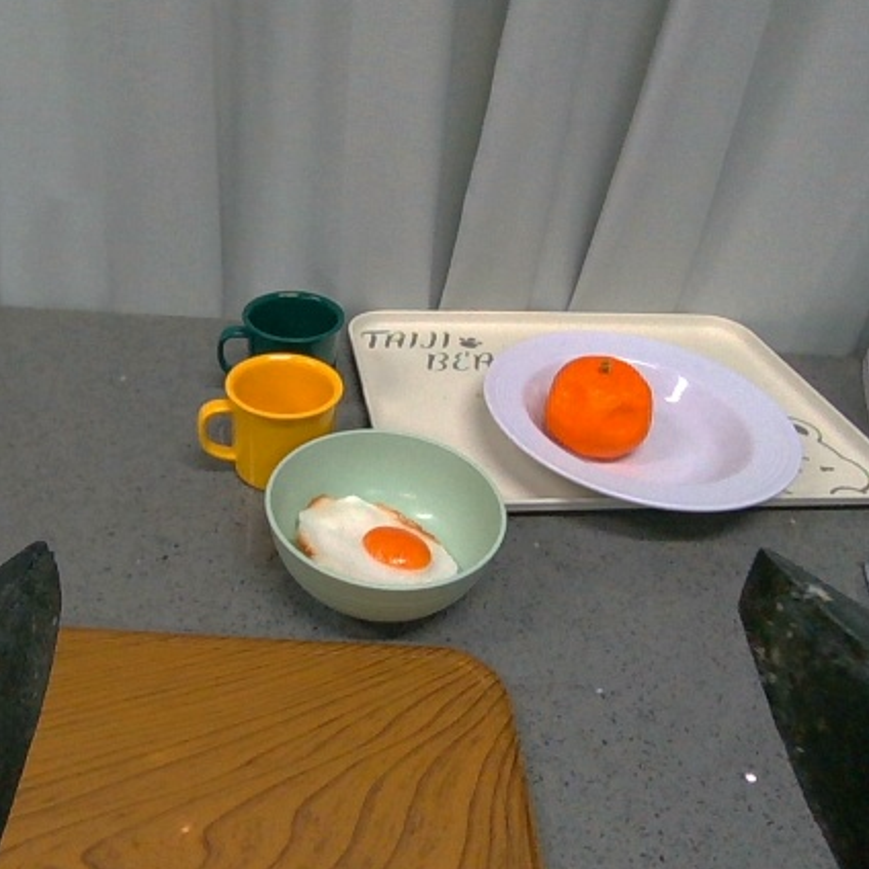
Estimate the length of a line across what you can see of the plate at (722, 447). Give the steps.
Real size ~ 22.5 cm
Edge pixels: (488, 369), (797, 472)
Apparent size = sqrt((797 - 488)**2 + (472 - 369)**2) = 326 px
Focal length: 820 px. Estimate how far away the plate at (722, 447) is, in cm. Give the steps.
Distance = focal length * real size / apparent size = 820 * 22.5 / 326 = 56.6 cm
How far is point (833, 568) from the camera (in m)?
0.520
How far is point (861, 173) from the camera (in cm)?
66.1
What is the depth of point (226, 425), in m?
0.573
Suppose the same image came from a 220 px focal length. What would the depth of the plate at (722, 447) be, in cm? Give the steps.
Distance = focal length * real size / apparent size = 220 * 22.5 / 326 = 15.2 cm
